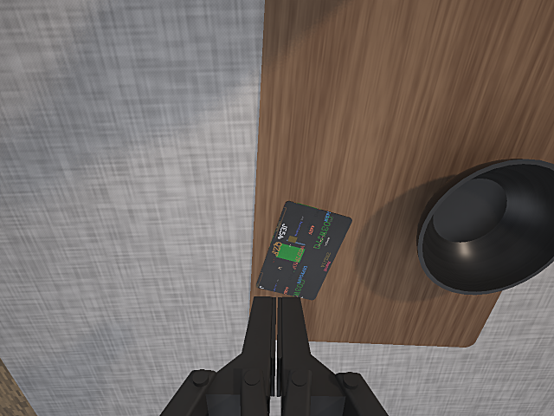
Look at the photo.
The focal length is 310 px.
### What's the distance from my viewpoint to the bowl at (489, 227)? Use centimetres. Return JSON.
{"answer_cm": 23.9}

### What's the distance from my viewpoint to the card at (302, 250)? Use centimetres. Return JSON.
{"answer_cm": 25.0}

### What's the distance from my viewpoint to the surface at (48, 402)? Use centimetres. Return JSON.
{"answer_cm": 33.6}

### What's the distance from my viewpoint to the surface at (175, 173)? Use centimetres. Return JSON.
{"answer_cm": 22.1}

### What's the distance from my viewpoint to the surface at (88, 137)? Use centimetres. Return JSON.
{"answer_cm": 20.8}

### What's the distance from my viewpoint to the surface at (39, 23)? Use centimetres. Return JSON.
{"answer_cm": 17.8}

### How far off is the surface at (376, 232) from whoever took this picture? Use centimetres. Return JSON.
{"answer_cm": 24.4}

